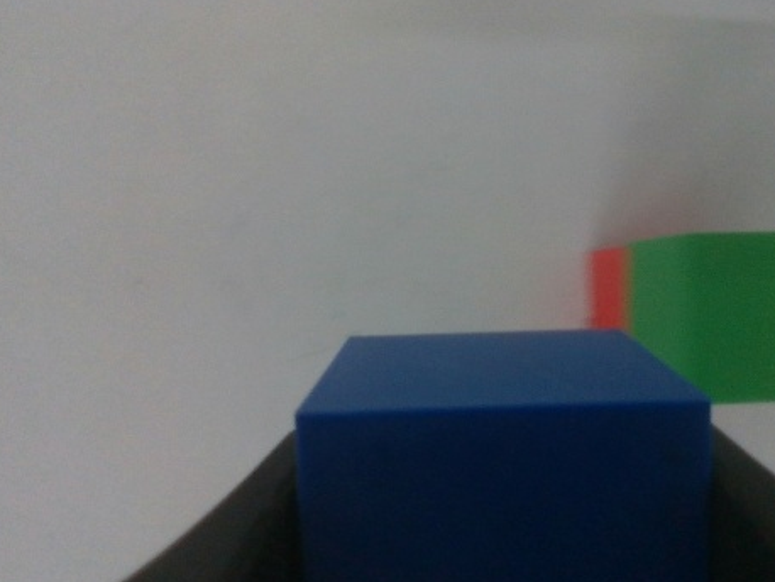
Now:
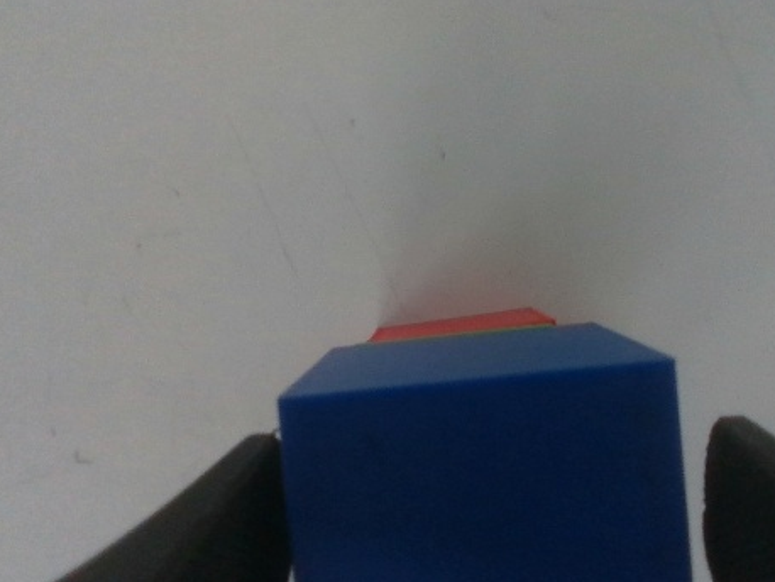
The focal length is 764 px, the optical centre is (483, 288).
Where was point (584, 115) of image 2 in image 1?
[747, 102]
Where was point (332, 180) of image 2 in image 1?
[561, 137]
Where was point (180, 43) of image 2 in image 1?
[456, 27]
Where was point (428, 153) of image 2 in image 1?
[632, 121]
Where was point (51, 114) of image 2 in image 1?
[356, 72]
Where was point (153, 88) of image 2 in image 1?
[434, 59]
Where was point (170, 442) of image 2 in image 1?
[429, 327]
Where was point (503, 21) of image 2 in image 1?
[692, 29]
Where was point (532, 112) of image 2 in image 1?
[709, 97]
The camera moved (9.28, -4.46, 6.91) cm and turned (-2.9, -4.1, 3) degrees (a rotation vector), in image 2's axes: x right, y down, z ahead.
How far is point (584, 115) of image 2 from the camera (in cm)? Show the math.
Match in image 1: (747, 102)
Lens distortion: small
Corrected for the turn = (747, 102) rotated by (2.9, 4.1, -3) degrees = (803, 39)
Disparity in x = 803 - 584 = 219 px
Pixels from centre = 803 - 483 = 320 px
Depth = (focal length × move right - pixels from centre × move ahead) / disparity = (764 × 9.28 - 320 × 6.91) / 219 = (7089.92 - 2211.2) / 219 = 4878.72 / 219 = 22.3 cm
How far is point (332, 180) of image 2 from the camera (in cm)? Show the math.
Match in image 1: (561, 137)
Lens distortion: small
Corrected for the turn = (561, 137) rotated by (2.9, 4.1, -3) degrees = (609, 89)
Disparity in x = 609 - 332 = 277 px
Pixels from centre = 609 - 483 = 126 px
Depth = (focal length × move right - pixels from centre × move ahead) / disparity = (764 × 9.28 - 126 × 6.91) / 277 = (7089.92 - 870.66) / 277 = 6219.26 / 277 = 22.5 cm
